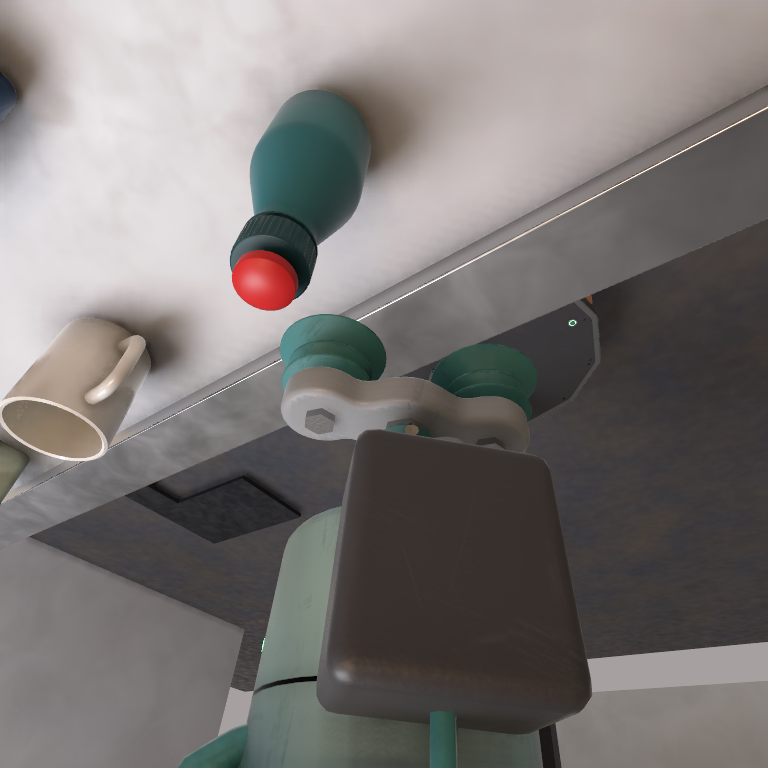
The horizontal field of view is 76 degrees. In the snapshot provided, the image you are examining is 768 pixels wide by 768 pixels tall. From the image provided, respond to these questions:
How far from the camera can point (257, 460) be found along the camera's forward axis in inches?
83.03

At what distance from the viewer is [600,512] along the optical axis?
2207mm

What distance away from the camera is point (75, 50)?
27.6cm

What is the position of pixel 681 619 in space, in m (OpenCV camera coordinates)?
(1.828, 1.447, 3.032)

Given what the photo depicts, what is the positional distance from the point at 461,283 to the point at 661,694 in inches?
201.58

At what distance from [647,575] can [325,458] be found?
6.174ft

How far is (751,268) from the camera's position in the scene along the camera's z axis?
1.286 m

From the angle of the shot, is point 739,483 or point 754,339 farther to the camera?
point 739,483

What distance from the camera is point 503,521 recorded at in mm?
69

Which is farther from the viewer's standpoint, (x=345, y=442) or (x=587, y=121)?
(x=345, y=442)

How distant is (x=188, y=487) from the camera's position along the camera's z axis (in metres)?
2.317

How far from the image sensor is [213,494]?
7.438 ft

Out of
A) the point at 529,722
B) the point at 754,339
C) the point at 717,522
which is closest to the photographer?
the point at 529,722

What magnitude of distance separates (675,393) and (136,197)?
173.1cm

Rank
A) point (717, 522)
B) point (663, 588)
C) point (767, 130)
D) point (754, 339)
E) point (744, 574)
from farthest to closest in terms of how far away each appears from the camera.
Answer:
1. point (663, 588)
2. point (744, 574)
3. point (717, 522)
4. point (754, 339)
5. point (767, 130)

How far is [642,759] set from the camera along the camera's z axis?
12.882ft

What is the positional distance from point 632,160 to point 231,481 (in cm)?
214.3

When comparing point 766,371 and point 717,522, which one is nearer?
point 766,371

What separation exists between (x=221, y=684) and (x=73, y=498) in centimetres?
358.9

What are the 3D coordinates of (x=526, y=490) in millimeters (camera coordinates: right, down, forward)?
(21, 16, 74)

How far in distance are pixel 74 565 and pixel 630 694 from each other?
4453mm

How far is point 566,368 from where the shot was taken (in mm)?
1245

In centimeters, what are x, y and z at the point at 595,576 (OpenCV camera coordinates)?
(115.1, 104.7, 268.5)
